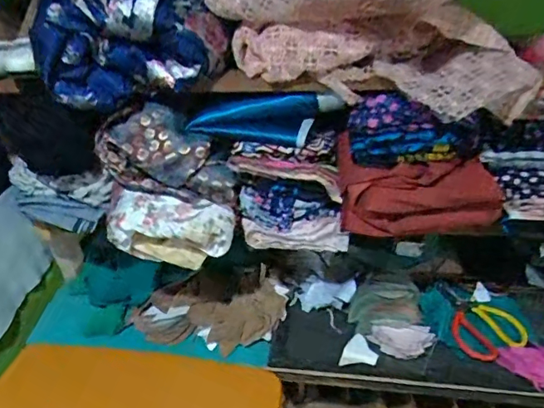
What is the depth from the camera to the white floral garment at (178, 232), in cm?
81.4
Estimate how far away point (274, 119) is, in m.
0.724
